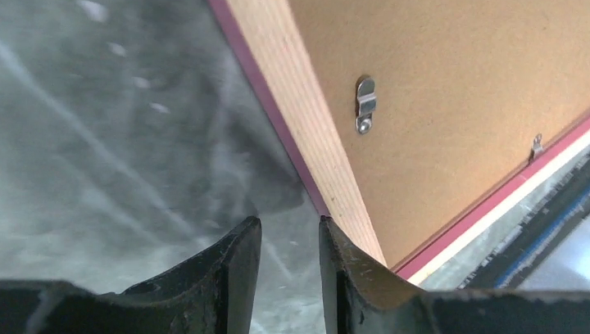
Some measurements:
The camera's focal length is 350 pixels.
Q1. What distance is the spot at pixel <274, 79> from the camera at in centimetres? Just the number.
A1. 11.4

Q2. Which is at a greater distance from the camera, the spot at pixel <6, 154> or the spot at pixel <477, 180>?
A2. spot at pixel <477, 180>

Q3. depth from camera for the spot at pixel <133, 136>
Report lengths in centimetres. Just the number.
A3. 11.0

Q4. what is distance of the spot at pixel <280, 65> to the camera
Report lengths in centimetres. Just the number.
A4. 11.3

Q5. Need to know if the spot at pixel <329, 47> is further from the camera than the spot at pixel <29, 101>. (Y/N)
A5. Y

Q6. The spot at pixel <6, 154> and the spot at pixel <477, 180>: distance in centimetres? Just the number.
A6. 22.4

